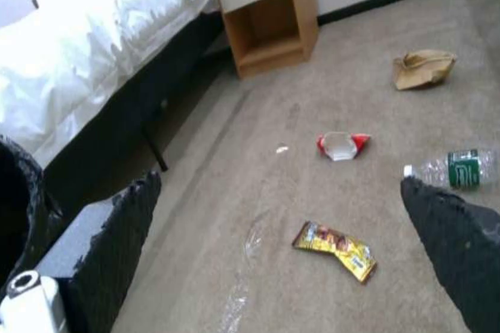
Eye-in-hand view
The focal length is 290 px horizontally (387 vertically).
1. How broad is the brown paper bag? (in cm)
10.3
2. please estimate depth for the brown paper bag
(in cm)
95.1
